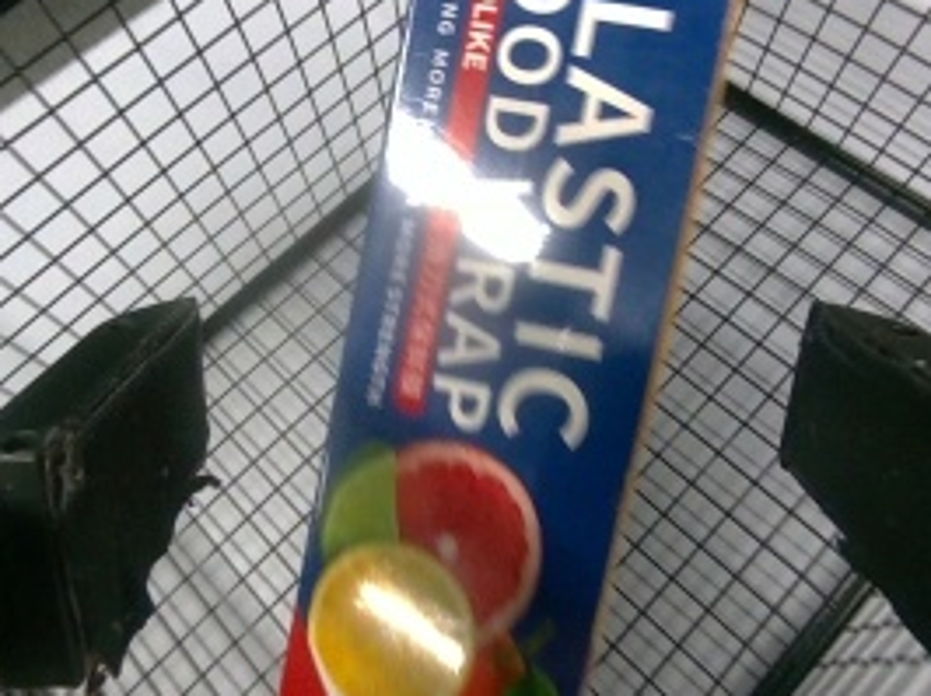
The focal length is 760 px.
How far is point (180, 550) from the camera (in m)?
0.240
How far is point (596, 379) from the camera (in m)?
0.120
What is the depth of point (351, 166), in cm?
28.7
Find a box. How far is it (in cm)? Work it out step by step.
Position in the image: (519, 295)
Edge pixels: (359, 281), (662, 339)
Size in the image = √((662 − 359)² + (339 − 281)²) = 309 px
True size ≈ 5.0 cm
Distance = focal length × true size / size in the image = 760 × 5.0 / 309 = 12.3 cm
